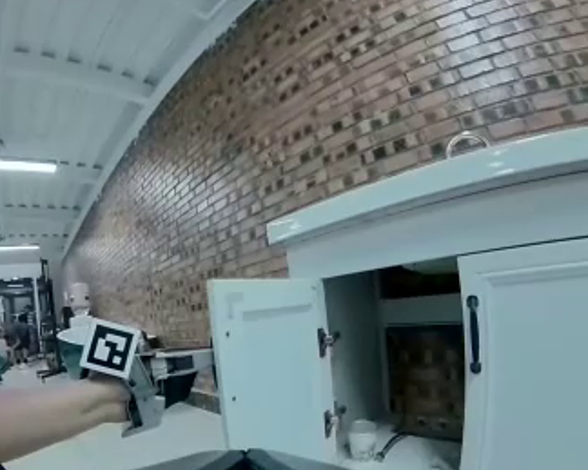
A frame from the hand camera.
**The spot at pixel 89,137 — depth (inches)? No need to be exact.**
Looking through the camera, the spot at pixel 89,137 is about 107 in away.

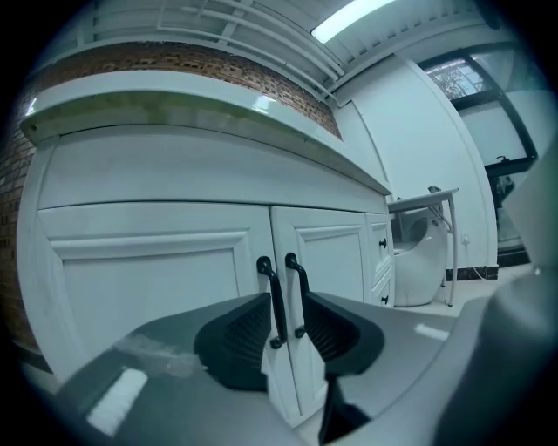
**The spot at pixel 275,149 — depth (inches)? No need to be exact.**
Looking through the camera, the spot at pixel 275,149 is about 7 in away.

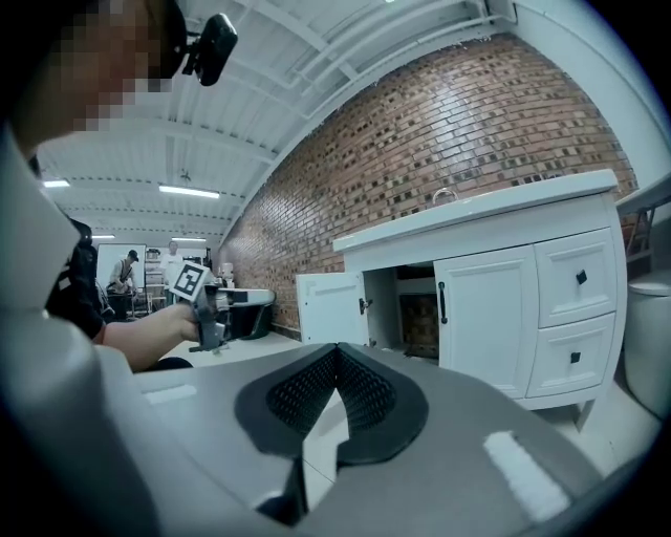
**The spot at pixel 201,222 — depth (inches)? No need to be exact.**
Looking through the camera, the spot at pixel 201,222 is about 151 in away.

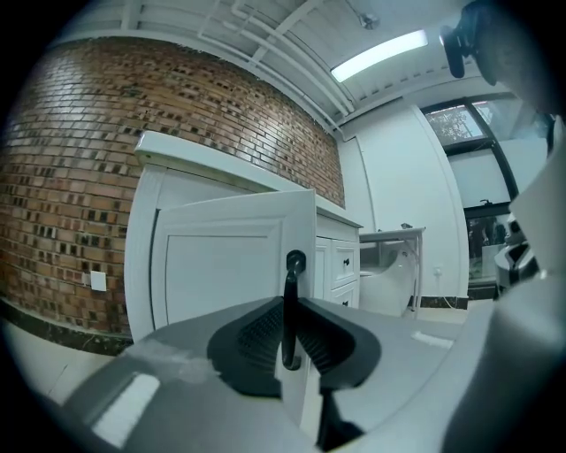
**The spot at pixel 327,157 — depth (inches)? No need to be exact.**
Looking through the camera, the spot at pixel 327,157 is about 63 in away.

